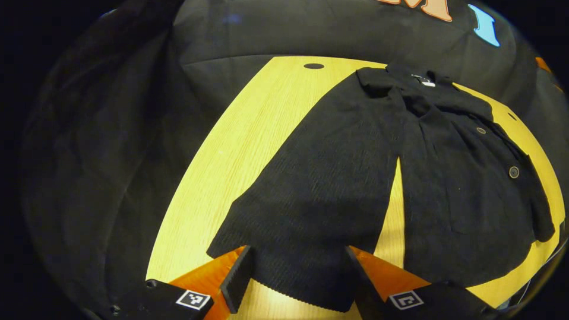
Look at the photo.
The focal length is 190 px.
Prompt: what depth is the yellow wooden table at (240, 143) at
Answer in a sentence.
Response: Relative to the camera, the yellow wooden table at (240, 143) sits at a depth of 22.3 centimeters.

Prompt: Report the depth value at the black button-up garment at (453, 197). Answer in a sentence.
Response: Looking through the camera, the black button-up garment at (453, 197) is about 14.1 centimeters away.

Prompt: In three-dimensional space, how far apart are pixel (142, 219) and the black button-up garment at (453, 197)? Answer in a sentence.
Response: The direct distance between pixel (142, 219) and the black button-up garment at (453, 197) works out to 60.6 centimeters.

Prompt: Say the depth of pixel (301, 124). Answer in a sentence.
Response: In this image, the depth of pixel (301, 124) is roughly 23.3 centimeters.

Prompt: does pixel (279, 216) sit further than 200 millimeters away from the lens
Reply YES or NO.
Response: NO

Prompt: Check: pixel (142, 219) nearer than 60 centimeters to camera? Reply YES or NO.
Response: YES

